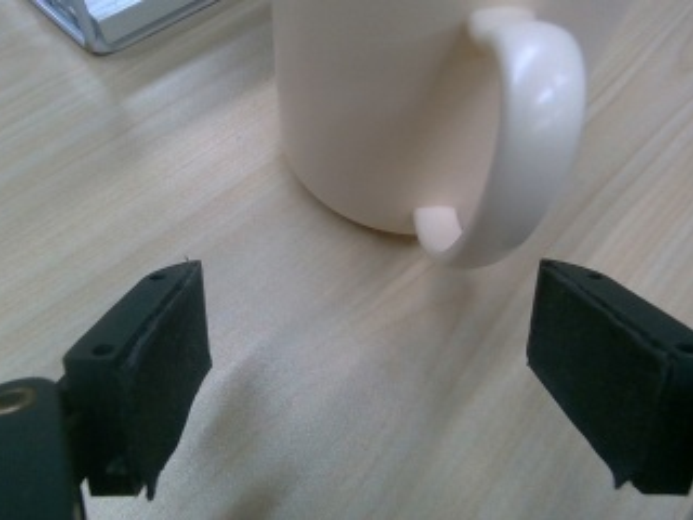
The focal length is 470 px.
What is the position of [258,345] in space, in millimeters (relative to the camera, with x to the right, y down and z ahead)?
(-24, 23, 125)

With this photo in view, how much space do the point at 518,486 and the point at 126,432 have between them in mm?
91

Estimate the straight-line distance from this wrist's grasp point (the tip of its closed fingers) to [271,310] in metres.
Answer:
0.030

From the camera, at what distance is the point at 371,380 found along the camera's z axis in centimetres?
12.2

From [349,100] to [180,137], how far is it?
0.080 meters

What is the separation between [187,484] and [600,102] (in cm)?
18.7

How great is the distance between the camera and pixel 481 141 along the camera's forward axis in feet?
0.346

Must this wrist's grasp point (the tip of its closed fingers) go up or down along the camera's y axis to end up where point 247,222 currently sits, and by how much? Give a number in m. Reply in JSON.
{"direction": "up", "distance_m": 0.019}

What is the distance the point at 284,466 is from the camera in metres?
0.110

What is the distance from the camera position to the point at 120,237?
139 mm

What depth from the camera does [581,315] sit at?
84 mm

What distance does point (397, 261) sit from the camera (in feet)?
0.460

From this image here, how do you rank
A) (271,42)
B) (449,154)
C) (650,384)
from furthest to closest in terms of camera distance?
(271,42)
(449,154)
(650,384)

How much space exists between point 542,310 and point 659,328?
25 millimetres

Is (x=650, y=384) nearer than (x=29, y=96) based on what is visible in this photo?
Yes

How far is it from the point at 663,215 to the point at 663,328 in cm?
10.1

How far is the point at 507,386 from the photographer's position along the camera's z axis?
4.86 inches

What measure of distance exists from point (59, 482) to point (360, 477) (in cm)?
7.6

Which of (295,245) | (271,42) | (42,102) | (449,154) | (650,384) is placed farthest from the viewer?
(271,42)

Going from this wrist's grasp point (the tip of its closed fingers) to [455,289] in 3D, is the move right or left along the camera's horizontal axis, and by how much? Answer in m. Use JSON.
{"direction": "right", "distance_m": 0.027}

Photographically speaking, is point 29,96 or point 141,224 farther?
point 29,96

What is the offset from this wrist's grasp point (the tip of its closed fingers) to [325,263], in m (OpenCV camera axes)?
(-0.010, -0.007, 0.024)

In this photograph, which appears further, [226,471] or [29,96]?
[29,96]

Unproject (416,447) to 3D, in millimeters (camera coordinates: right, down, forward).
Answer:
(17, 45, 115)

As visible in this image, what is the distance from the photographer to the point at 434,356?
0.414 ft

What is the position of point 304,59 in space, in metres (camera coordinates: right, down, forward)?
(-0.010, -0.045, 0.106)

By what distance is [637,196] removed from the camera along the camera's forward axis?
0.158 meters
